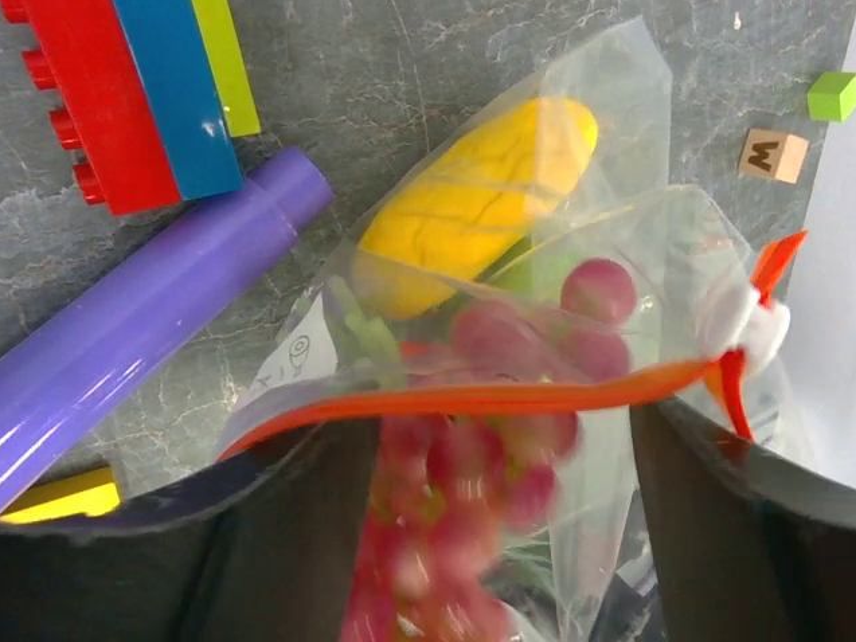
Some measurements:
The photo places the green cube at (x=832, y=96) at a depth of 41 cm.
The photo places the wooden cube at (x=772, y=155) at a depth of 38 cm.
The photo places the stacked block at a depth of 16 cm.
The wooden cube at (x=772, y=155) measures 4 cm across.
